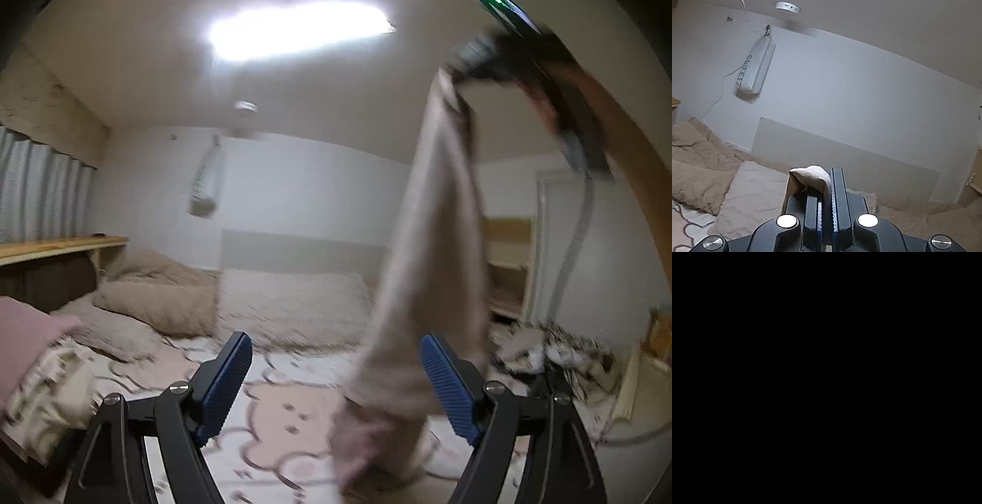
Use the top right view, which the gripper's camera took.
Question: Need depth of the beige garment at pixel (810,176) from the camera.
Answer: 11 centimetres

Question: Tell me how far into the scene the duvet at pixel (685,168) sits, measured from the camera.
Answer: 89 centimetres

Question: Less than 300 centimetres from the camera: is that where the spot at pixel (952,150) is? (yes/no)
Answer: Yes

